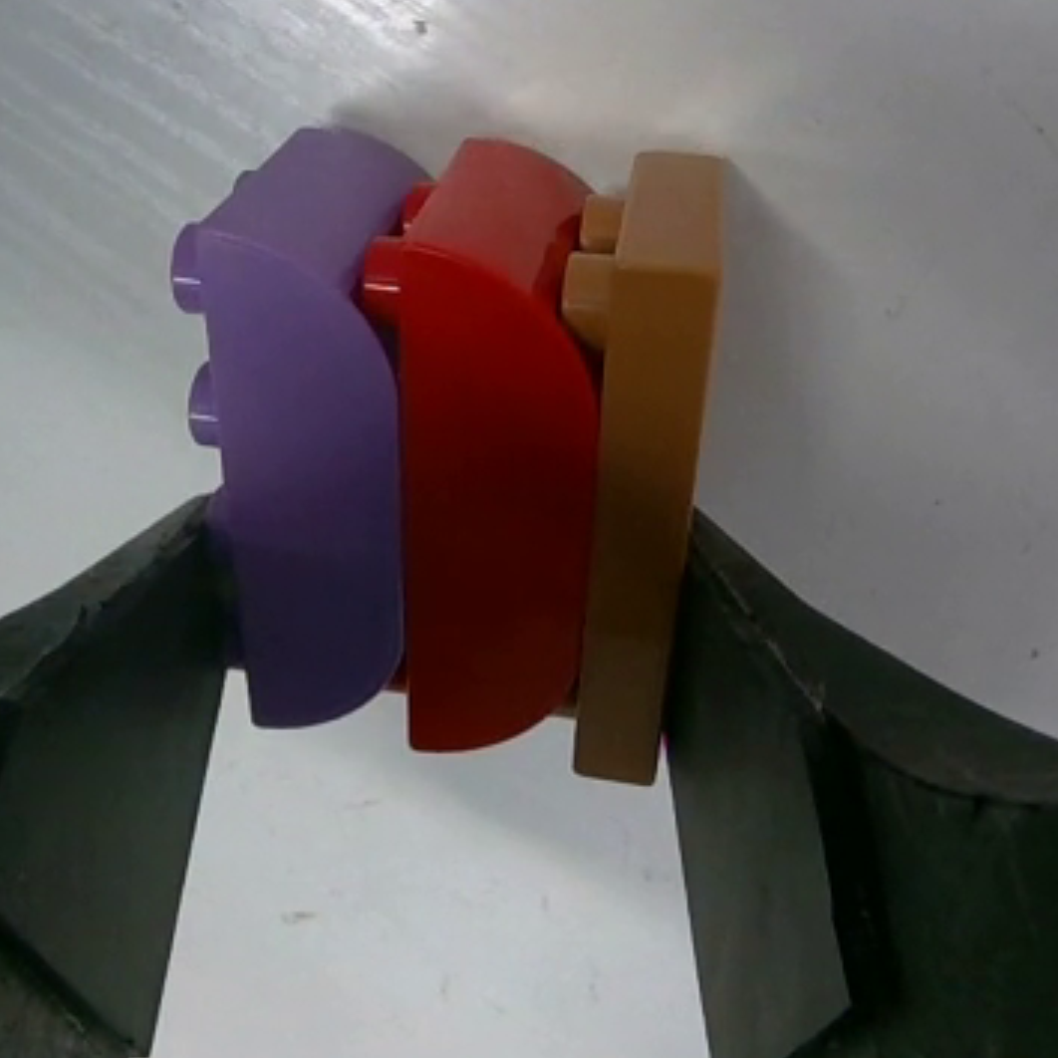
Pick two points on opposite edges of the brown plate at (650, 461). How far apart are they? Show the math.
Actual size ≈ 6.9 cm
Edges: (628, 781), (647, 154)
Size in the image = √((647 - 628)² + (781 - 154)²) = 627 px
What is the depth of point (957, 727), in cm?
7.8
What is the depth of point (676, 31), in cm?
12.5
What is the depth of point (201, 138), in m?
0.143
